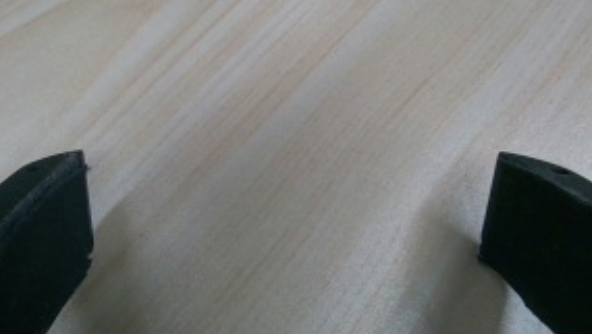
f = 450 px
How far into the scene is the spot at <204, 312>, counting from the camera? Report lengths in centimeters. 9.7cm or so.
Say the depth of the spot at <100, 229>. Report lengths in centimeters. Around 10.1cm.
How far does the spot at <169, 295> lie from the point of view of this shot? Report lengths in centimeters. The spot at <169, 295> sits about 9.8cm away.
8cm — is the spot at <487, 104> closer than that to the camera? no
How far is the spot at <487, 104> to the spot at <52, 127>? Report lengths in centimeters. Approximately 11.5cm.
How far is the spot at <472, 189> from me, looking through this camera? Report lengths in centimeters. The depth is 11.6cm.
